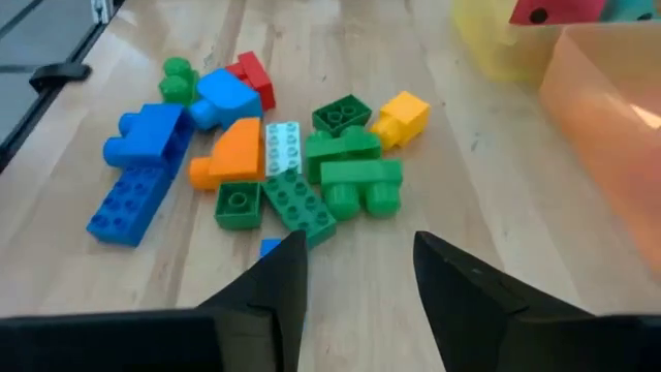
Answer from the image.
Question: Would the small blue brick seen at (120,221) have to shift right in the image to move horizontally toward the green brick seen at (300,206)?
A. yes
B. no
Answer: A. yes

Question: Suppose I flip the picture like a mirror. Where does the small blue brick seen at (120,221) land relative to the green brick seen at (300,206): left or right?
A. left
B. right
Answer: B. right

